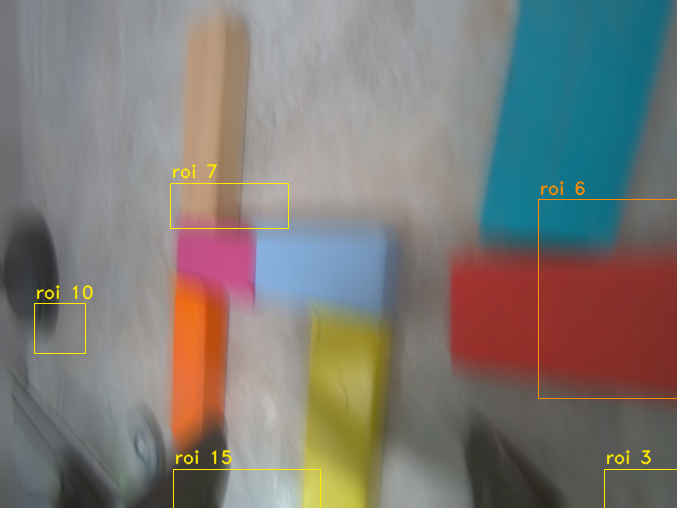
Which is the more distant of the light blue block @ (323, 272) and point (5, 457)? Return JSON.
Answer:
{"answer": "point (5, 457)"}
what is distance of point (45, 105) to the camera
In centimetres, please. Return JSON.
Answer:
{"answer_cm": 30.9}
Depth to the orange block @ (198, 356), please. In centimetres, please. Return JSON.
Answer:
{"answer_cm": 14.9}
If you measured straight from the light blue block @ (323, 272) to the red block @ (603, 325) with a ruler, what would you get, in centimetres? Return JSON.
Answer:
{"answer_cm": 8.0}
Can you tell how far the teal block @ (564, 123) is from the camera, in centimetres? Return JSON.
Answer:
{"answer_cm": 7.1}
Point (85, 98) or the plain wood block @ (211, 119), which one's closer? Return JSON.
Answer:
{"answer": "plain wood block @ (211, 119)"}
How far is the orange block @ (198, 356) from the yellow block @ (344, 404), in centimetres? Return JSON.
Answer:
{"answer_cm": 8.9}
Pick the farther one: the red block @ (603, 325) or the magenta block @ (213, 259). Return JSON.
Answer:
{"answer": "magenta block"}
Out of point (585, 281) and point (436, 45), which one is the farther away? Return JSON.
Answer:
{"answer": "point (436, 45)"}
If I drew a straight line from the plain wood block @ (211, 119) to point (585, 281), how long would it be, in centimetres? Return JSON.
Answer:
{"answer_cm": 15.5}
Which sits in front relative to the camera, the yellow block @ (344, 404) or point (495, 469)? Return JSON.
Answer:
{"answer": "point (495, 469)"}
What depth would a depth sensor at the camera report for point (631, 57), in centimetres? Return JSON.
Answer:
{"answer_cm": 6.6}
